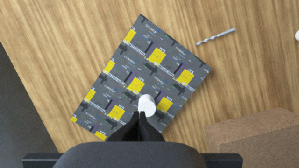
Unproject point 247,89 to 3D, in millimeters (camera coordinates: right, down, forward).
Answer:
(197, 11, 337)

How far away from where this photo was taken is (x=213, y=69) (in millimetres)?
326

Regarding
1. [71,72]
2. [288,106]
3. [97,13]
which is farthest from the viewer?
[288,106]

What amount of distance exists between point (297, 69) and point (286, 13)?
0.110 m

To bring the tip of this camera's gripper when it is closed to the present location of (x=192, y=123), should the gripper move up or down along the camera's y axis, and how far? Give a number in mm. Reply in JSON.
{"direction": "down", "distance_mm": 49}

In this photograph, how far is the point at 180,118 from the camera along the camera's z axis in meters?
0.346

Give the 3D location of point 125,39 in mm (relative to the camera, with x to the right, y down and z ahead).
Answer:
(-41, -78, 294)

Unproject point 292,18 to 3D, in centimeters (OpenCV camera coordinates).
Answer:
(26.5, -12.1, 31.1)

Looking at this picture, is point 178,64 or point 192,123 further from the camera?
point 192,123

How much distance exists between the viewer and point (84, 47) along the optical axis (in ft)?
1.013

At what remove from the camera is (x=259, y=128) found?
0.295 metres

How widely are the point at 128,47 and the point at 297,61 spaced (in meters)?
0.326

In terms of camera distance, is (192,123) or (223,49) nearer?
(223,49)

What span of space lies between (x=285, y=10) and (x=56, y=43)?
1.388 feet

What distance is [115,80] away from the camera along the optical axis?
1.015 feet

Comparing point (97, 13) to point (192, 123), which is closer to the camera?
point (97, 13)

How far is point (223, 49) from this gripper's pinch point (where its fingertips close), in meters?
0.248

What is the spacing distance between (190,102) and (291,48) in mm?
218

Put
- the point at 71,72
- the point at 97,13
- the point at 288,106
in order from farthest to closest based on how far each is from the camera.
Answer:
1. the point at 288,106
2. the point at 71,72
3. the point at 97,13

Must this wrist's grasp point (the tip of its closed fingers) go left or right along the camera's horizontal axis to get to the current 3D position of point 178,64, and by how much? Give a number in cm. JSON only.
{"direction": "right", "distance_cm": 6.1}

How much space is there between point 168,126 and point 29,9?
336 mm

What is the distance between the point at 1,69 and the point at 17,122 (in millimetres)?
147

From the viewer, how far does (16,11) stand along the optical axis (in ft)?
0.958

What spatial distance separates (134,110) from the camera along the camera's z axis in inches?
12.71

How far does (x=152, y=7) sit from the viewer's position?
0.298 m

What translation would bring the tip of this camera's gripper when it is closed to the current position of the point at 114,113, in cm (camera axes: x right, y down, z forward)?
(-5.9, 2.4, 17.6)

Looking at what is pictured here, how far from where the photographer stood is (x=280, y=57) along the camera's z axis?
325mm
